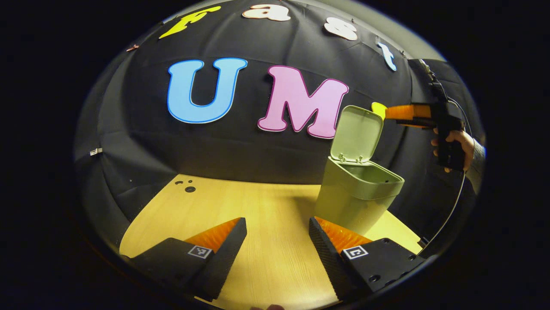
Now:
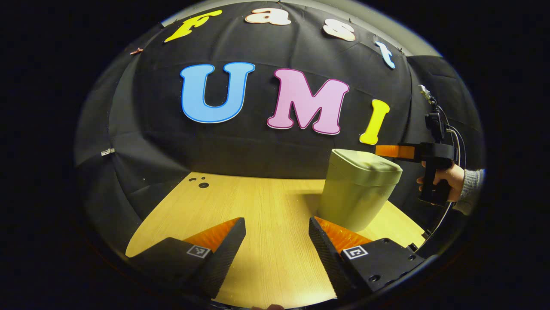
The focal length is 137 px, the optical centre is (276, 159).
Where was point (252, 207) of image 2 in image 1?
[241, 213]
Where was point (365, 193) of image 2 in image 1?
[363, 206]
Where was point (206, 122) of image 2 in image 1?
[193, 122]
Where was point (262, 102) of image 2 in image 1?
[254, 102]
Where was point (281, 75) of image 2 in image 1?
[275, 73]
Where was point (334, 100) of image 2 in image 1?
[332, 101]
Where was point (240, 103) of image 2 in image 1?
[229, 102]
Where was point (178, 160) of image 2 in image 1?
[165, 162]
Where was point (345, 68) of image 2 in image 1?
[345, 68]
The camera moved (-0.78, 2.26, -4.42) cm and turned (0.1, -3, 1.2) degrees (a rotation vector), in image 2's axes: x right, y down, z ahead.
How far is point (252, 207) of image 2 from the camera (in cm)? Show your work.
Same point in image 1: (241, 213)
Lens distortion: too large to triangulate
Depth ≈ 51.0 cm
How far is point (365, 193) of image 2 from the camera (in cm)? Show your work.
Same point in image 1: (363, 206)
Lens distortion: too large to triangulate
Depth ≈ 31.0 cm
